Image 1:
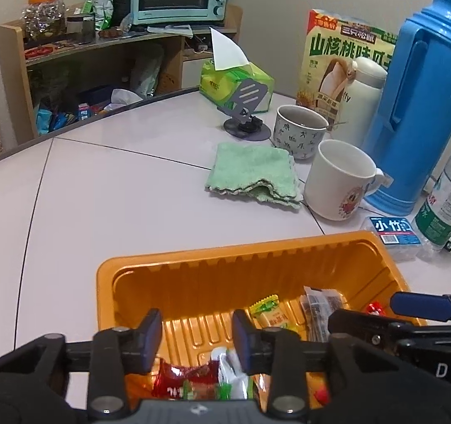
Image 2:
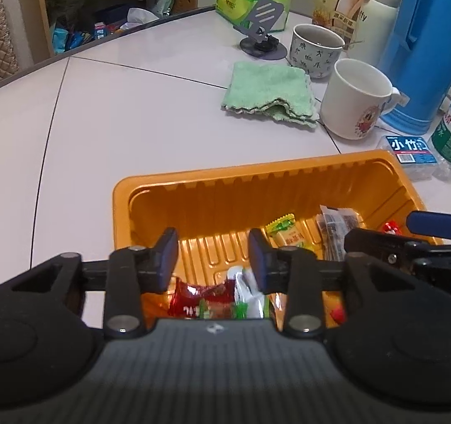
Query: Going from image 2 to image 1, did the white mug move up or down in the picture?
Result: down
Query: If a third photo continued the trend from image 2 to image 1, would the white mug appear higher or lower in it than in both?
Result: lower
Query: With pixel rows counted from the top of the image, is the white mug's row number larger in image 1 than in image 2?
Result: yes
